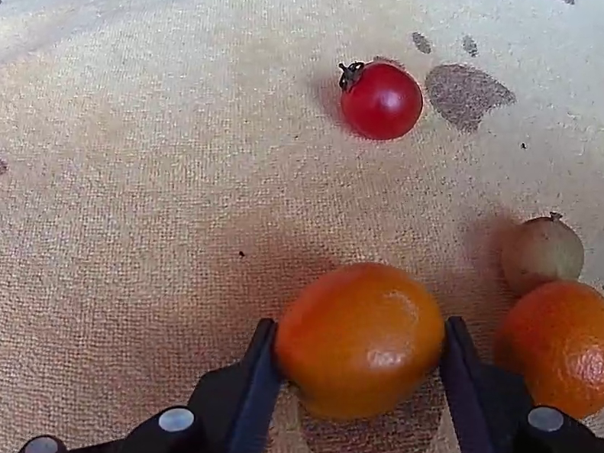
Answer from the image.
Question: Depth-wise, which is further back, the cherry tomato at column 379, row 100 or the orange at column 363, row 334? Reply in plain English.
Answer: From the camera's viewpoint, the farther of the cherry tomato at column 379, row 100 and the orange at column 363, row 334 is the cherry tomato.

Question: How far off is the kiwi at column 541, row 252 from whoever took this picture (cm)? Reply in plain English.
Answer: From the viewpoint of this photo, the kiwi at column 541, row 252 is 13.0 cm away.

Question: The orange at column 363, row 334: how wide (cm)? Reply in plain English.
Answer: The real width of the orange at column 363, row 334 is roughly 3.7 cm.

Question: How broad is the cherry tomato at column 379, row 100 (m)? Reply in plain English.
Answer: The real width of the cherry tomato at column 379, row 100 is roughly 0.029 m.

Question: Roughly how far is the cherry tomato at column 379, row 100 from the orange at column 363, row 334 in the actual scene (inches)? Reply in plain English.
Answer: The cherry tomato at column 379, row 100 and the orange at column 363, row 334 are 3.6 in apart.

